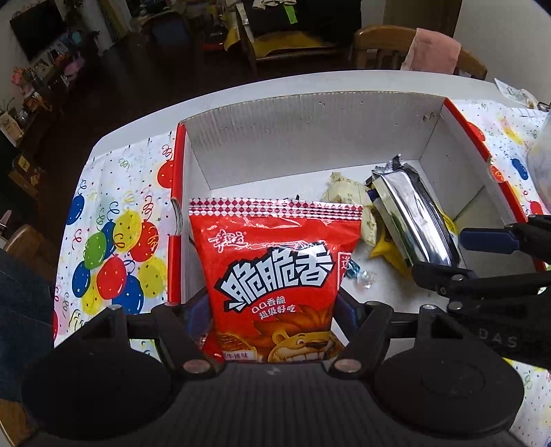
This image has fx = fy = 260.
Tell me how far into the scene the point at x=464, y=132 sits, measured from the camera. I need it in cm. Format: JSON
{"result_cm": 19.4}

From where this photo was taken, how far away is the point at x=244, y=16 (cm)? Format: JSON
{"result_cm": 121.5}

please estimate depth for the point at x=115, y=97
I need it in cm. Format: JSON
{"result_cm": 179.5}

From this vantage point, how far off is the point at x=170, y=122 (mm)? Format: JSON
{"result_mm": 371}

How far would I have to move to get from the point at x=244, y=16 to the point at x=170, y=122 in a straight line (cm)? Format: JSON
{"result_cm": 144.8}

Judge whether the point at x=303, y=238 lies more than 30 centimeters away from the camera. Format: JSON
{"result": false}

